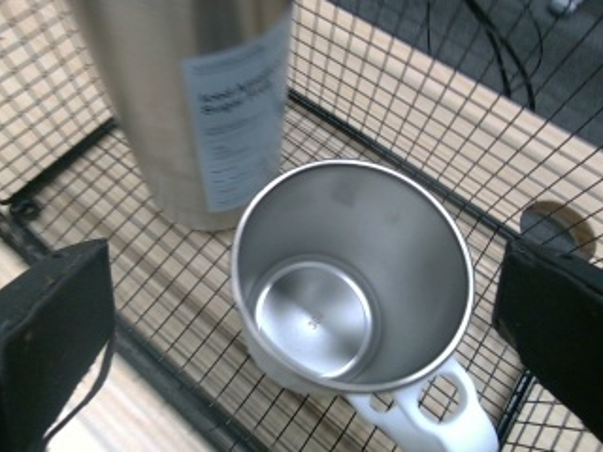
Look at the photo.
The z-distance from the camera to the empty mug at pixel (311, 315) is 22 cm.
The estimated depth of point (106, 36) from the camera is 13 cm.
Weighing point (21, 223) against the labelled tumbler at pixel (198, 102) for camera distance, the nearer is the labelled tumbler at pixel (198, 102).
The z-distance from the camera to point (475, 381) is 24 cm.
